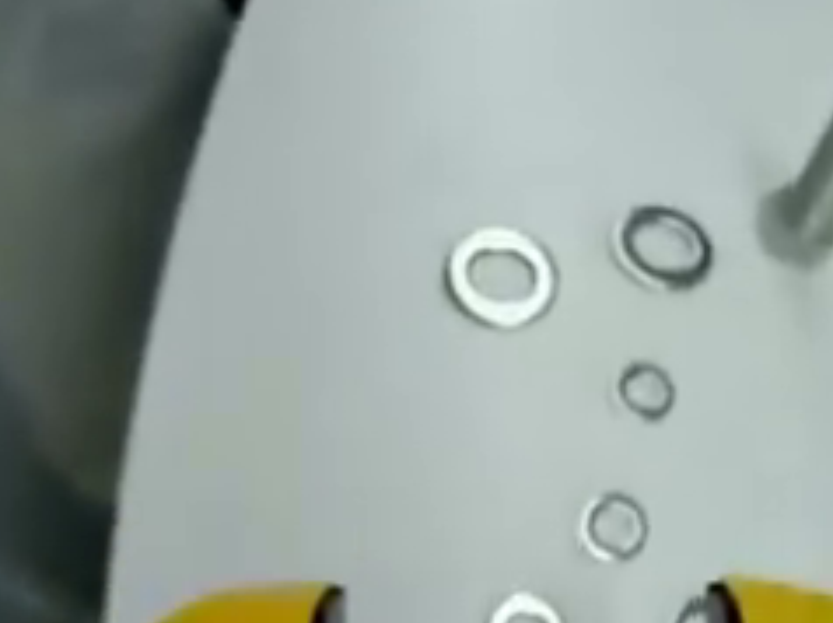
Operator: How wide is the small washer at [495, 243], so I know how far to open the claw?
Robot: around 34 mm
